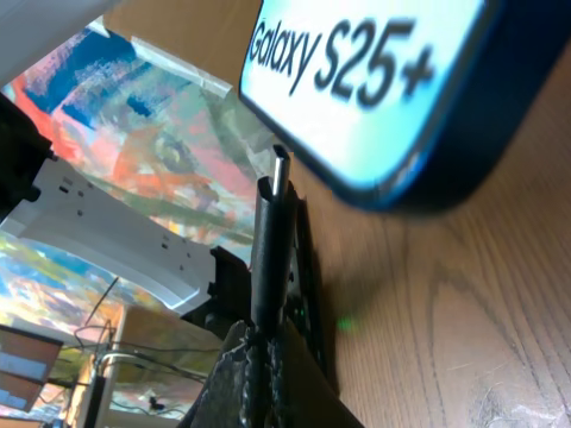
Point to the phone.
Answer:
(375, 82)

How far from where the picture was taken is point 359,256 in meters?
0.465

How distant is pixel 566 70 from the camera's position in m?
0.332

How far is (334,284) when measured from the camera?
488 millimetres

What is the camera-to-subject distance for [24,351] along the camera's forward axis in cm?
143.2

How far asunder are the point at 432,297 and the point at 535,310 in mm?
87

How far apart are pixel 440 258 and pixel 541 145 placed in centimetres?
12.3

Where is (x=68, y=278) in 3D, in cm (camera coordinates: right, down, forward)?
(-82.1, 24.6, 139.2)

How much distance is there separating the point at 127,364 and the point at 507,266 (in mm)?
1461

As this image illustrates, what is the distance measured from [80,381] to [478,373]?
2011mm

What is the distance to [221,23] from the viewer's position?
0.768m

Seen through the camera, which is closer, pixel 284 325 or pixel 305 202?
pixel 284 325

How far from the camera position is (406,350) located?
367 mm

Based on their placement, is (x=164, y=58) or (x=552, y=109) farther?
(x=164, y=58)

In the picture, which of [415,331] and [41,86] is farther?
[41,86]

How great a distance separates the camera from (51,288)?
1431mm

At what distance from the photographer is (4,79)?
0.209 metres

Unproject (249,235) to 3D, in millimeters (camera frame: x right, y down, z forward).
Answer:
(-121, 72, 1267)
